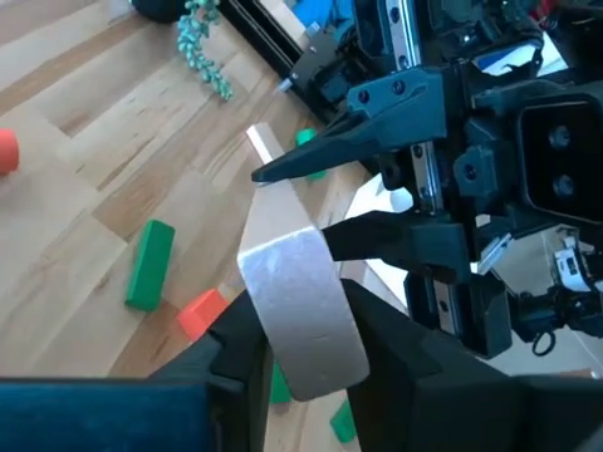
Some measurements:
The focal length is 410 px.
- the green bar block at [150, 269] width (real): 2.7 centimetres.
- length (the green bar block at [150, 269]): 7.6 centimetres.
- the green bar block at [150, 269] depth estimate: 32.8 centimetres.
